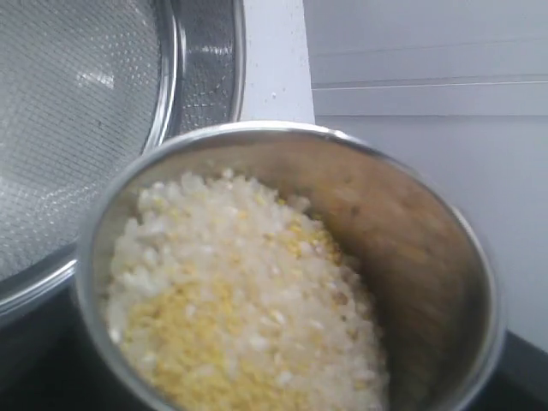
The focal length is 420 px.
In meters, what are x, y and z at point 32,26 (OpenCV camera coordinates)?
(-0.104, -0.071, 0.185)

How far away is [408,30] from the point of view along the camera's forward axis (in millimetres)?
731

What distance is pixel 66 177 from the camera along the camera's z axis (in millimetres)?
199

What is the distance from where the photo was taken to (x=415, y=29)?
724mm

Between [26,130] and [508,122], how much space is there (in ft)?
2.412

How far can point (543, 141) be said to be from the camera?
0.701 meters

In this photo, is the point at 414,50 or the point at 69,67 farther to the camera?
the point at 414,50

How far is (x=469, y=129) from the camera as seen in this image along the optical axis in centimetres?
74.8

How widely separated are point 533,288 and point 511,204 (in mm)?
181

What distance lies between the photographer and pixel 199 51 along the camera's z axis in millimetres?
216

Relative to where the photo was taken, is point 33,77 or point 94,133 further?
point 94,133

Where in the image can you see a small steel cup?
(412, 223)

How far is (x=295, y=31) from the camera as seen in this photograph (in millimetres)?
393

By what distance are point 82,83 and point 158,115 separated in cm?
4.5

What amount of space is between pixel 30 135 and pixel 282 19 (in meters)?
0.254

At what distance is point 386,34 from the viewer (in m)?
0.750

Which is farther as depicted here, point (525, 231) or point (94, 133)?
point (525, 231)

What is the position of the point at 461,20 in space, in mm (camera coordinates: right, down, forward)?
(304, -270, 686)
